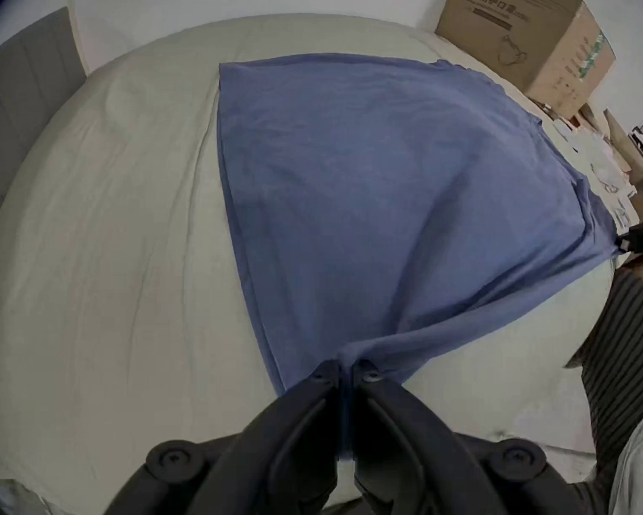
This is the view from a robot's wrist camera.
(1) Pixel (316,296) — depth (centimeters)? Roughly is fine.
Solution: The camera is 15cm from pixel (316,296).
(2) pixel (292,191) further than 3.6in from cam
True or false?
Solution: true
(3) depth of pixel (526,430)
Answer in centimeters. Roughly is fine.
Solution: Close to 12cm.
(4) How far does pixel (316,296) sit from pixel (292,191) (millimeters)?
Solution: My estimate is 86mm.
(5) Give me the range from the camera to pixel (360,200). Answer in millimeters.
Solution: It's about 186mm away.
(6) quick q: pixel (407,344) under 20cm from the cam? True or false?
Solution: true
